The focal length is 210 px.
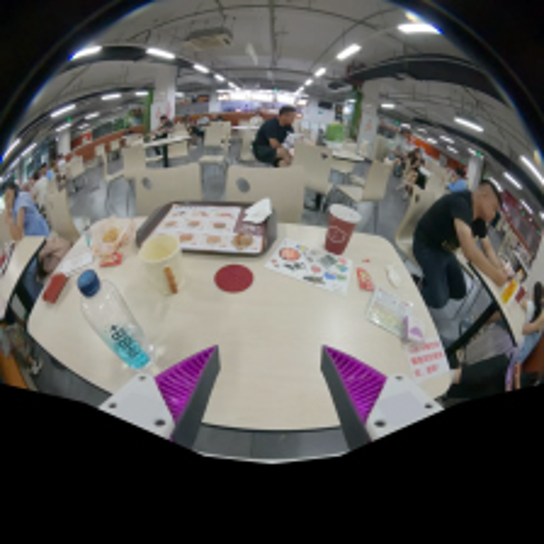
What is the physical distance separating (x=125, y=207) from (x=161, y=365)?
119.87 inches

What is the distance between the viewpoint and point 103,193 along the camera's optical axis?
9.290 ft

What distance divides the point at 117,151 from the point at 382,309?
295.00 inches

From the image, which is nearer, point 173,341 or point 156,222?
point 173,341

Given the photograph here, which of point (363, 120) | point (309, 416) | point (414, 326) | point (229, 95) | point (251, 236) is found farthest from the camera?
point (229, 95)

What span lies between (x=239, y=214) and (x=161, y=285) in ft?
1.25

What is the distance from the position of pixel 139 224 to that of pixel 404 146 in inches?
311.68

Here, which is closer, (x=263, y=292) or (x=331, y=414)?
(x=331, y=414)

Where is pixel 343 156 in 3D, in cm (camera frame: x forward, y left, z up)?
(181.2, -70.1, 113.9)

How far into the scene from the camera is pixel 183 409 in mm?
71

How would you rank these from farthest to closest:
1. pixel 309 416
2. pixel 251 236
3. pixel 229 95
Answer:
pixel 229 95 → pixel 251 236 → pixel 309 416

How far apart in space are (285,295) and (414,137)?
8.35 m

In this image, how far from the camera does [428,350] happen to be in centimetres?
36.8

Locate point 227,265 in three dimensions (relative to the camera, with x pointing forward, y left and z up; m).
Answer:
(0.514, 0.114, 0.012)

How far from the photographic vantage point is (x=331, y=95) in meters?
5.22

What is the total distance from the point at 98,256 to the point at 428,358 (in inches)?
36.81

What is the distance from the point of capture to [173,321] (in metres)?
0.38

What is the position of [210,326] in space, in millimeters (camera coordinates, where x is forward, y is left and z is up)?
(387, 122, -107)

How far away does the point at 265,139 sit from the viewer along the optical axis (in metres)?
2.12

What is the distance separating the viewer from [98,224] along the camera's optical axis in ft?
2.01

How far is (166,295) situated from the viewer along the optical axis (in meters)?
0.43

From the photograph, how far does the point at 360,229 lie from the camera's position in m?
2.35

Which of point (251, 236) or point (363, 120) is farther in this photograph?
point (363, 120)
